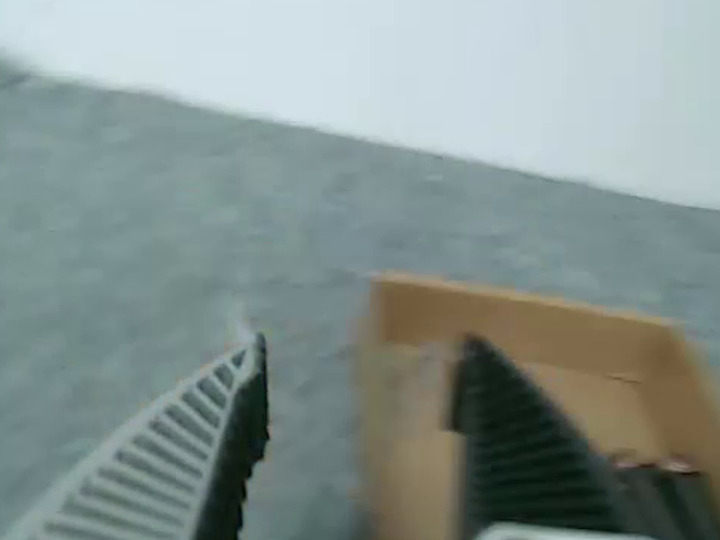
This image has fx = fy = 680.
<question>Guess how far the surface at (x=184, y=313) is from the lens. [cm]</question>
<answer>29.9 centimetres</answer>
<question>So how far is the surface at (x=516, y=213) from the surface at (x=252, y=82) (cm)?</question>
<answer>19.7 centimetres</answer>
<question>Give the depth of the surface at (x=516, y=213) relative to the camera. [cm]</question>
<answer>41.7 centimetres</answer>
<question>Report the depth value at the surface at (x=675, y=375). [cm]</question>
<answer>31.1 centimetres</answer>
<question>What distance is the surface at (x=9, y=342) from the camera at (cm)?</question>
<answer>27.2 centimetres</answer>
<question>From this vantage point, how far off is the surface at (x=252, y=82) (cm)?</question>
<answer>46.1 centimetres</answer>
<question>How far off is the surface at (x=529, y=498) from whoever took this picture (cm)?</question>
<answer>8.4 centimetres</answer>
